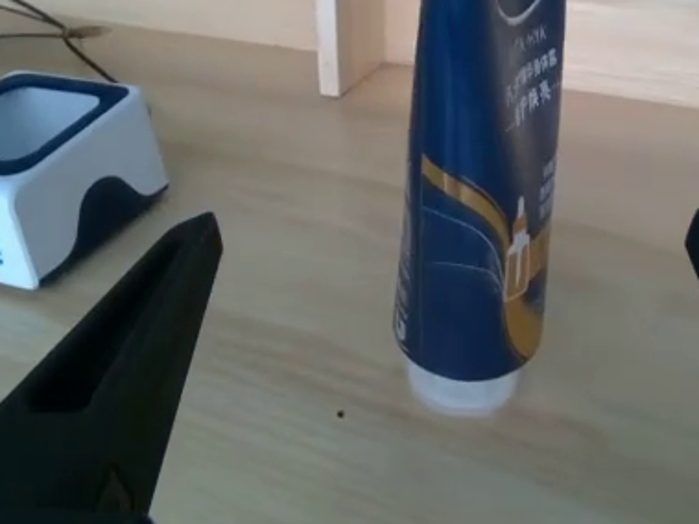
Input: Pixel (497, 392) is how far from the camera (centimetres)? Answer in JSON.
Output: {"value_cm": 22.4}
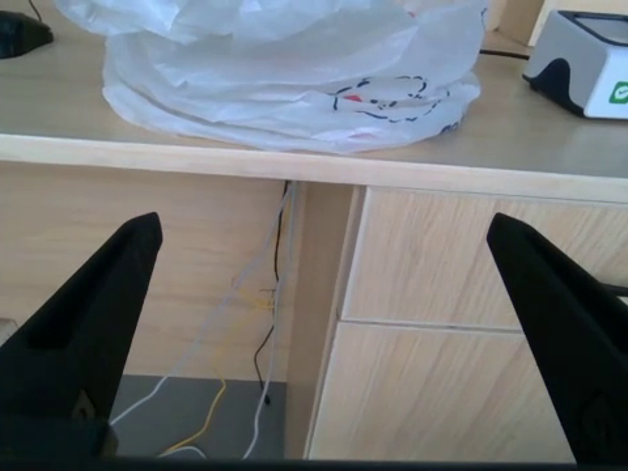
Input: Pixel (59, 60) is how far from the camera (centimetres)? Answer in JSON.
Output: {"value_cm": 37.9}
